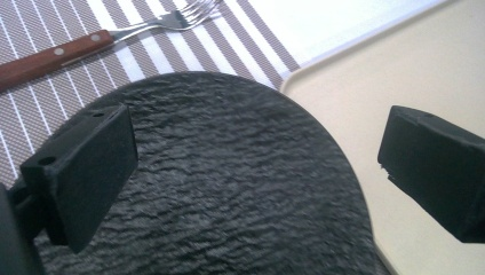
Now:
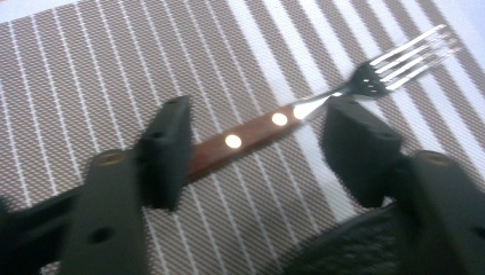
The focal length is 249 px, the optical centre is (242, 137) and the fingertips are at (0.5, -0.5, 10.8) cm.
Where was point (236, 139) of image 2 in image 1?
[61, 50]
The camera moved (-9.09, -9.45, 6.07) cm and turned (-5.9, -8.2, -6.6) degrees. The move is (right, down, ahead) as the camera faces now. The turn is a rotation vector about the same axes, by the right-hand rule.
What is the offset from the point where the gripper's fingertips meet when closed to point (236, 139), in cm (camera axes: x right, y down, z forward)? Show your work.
Match in image 1: (61, 50)
Lens distortion: small
With the camera's turn undone = (61, 50) rotated by (5.9, 8.2, 6.6) degrees = (116, 11)
Shift in y = 11 - 139 = -128 px
Pixels from centre = 11 - 137 = -126 px
Depth = (focal length * move down - pixels from centre * move ahead) / shift = (249 * (-9.45) - (-126) * 6.07) / (-128) = (-2353.05 - (-764.82)) / (-128) = -1588.23 / (-128) = 12.4 cm
Right of the camera = (x - centre x) * depth / focal length = (236 - 242) * 12.4 / 249 = -0.3 cm
Down from the camera = (y - centre y) * depth / focal length = (139 - 137) * 12.4 / 249 = 0.1 cm
From the fingertips = (right, down, depth) - fingertips = (-0.3, 0.1, 12.4) - (0.5, -0.5, 10.8) = (-0.8, 0.6, 1.6) cm
Between the fingers? maybe
